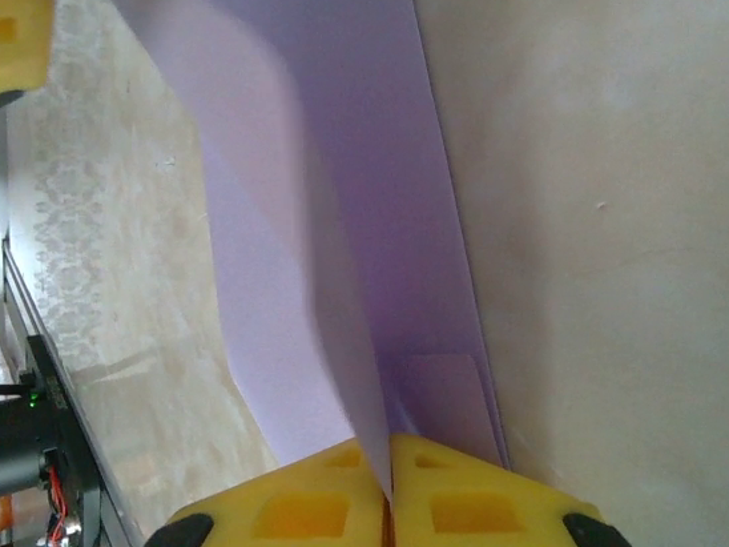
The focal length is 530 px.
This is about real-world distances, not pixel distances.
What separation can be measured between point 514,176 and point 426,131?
1.8 cm

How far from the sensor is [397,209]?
92 mm

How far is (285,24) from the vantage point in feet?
0.35

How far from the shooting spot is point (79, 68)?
280mm

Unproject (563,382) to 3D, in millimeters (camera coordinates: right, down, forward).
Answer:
(29, 16, 74)

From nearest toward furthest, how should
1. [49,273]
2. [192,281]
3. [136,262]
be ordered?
[192,281]
[136,262]
[49,273]

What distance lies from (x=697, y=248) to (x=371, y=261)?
2.08 inches

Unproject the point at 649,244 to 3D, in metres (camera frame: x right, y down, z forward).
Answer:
(0.035, -0.004, 0.063)

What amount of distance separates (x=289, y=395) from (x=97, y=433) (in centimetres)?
22.9

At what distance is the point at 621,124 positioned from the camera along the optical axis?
64 millimetres

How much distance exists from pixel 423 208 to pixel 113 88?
201mm

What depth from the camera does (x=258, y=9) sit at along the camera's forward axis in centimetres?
11.1

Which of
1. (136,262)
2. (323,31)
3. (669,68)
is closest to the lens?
(669,68)

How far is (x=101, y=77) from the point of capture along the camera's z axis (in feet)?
0.81

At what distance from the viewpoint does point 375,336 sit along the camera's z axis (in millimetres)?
96

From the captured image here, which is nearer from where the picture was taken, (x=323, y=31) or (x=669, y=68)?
(x=669, y=68)

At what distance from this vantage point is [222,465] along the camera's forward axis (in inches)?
6.70

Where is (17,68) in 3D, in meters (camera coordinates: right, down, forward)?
(-0.044, -0.026, 0.067)

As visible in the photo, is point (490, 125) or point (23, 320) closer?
point (490, 125)

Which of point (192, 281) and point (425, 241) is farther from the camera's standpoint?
point (192, 281)

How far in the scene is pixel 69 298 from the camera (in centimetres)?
33.9

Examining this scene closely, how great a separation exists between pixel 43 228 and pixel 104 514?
0.21 meters
